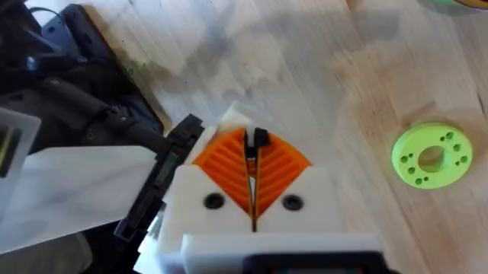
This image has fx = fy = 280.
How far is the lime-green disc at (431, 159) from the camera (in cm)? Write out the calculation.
Actual span ≈ 8.6 cm
Edges: (431, 122), (431, 189)
Span in the image = 189 − 122 = 67 px
Depth = focal length × actual span ÷ span in the image = 280 × 8.6 ÷ 67 = 35.9 cm
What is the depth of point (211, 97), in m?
0.384
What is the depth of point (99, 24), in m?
0.376
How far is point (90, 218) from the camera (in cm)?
17.6
